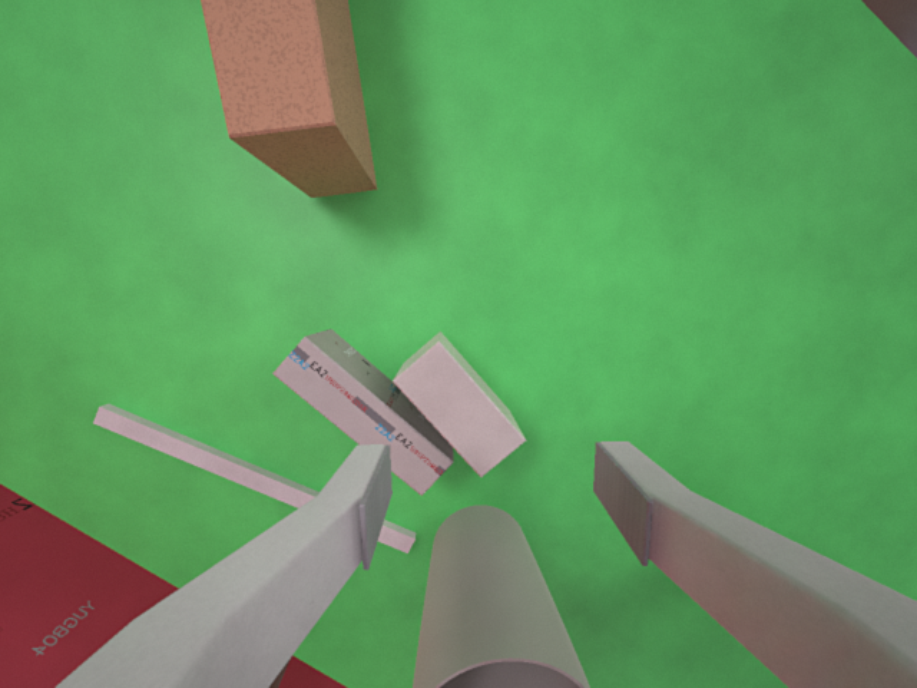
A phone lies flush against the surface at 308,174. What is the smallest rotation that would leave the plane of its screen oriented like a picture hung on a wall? 0 degrees.
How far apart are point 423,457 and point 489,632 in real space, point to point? 0.072m.
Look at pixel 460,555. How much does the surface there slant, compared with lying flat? 86 degrees.
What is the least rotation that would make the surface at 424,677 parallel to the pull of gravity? 3 degrees.
